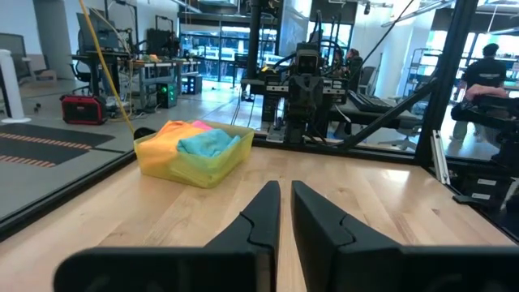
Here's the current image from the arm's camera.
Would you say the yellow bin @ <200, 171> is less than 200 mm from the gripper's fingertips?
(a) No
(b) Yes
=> (a)
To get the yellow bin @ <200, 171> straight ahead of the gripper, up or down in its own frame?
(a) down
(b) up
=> (a)
